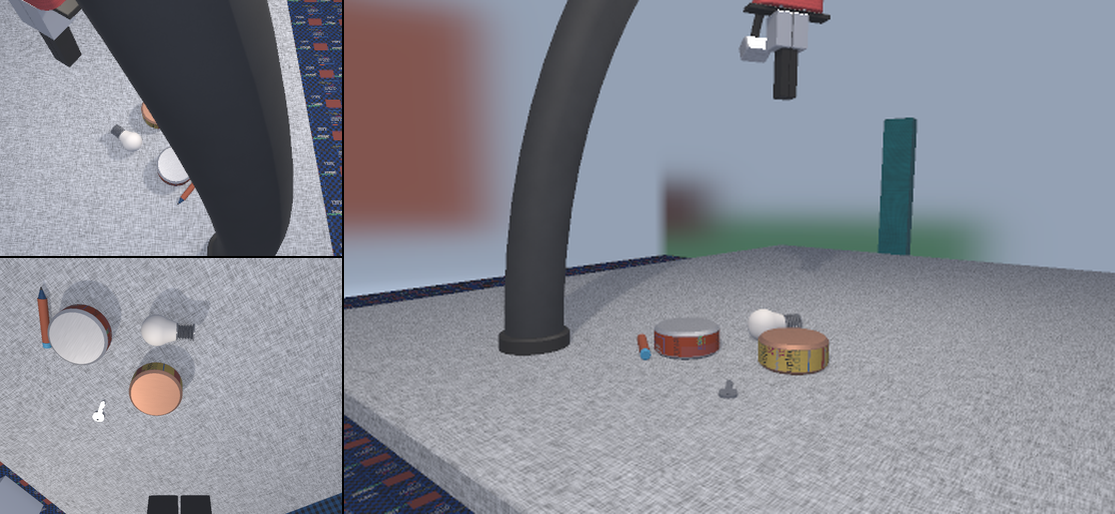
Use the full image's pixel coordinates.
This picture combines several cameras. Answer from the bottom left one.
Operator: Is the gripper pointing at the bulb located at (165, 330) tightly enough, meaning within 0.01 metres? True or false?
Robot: false
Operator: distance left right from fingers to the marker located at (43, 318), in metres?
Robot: left by 0.195 metres
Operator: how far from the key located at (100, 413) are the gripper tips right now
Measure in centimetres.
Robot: approx. 40.2 centimetres
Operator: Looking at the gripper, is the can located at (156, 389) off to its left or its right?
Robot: left
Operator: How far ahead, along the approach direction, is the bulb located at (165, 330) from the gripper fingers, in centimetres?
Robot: approx. 29.4 centimetres
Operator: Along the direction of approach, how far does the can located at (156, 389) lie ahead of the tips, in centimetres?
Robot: approx. 29.8 centimetres
